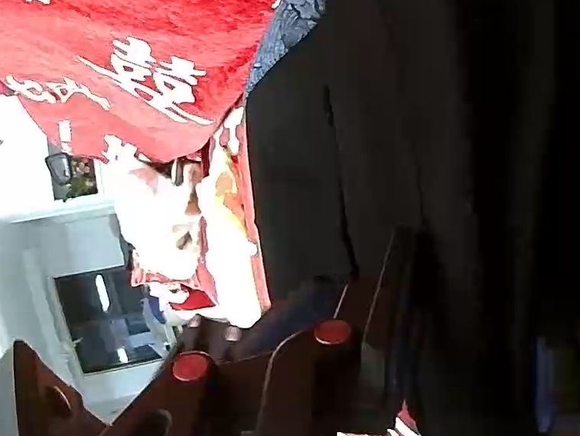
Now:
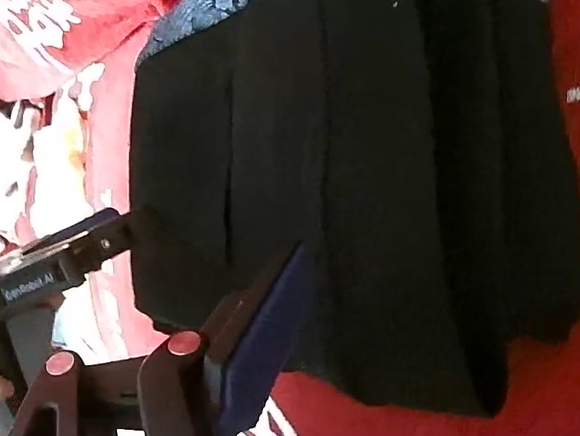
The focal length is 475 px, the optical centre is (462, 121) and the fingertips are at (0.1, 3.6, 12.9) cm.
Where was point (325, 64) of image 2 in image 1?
[396, 43]
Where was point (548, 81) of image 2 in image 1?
out of view
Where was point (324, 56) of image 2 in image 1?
[393, 34]
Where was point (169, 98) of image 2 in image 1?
[278, 126]
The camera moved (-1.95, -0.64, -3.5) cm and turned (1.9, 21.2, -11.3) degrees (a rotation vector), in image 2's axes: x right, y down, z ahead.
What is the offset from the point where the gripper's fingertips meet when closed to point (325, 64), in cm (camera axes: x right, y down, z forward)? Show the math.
Match in image 1: (396, 43)
Lens distortion: small
With the camera's turn undone = (396, 43) rotated by (-1.9, -21.2, 11.3) degrees = (218, 19)
Parallax in x = 218 - 325 = -107 px
Pixels from centre = 218 - 462 = -244 px
Depth = (focal length × move right - pixels from centre × move ahead) / parallax = (475 × (-1.95) - (-244) × (-3.5)) / (-107) = (-926.25 - 854) / (-107) = -1780.25 / (-107) = 16.6 cm
Right of the camera ≈ -5.0 cm
Down from the camera ≈ -2.1 cm
From the fingertips = (right, down, depth) - fingertips = (-5.0, -2.1, 16.6) - (0.1, 3.6, 12.9) = (-5.1, -5.7, 3.7) cm
Between the fingers? no
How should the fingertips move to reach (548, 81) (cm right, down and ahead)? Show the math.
Match in image 1: out of view, so can't triangulate
Estimated depth ≈ 16.5 cm
Right of the camera = (x - centre x) × depth / focal length = (548 - 462) × 16.5 / 475 = 3.0 cm
Down from the camera = (y - centre y) × depth / focal length = (81 - 121) × 16.5 / 475 = -1.4 cm
From the fingertips = (right, down, depth) - fingertips = (3.0, -1.4, 16.5) - (0.1, 3.6, 12.9) = (2.9, -5.0, 3.6) cm
Between the fingers? no
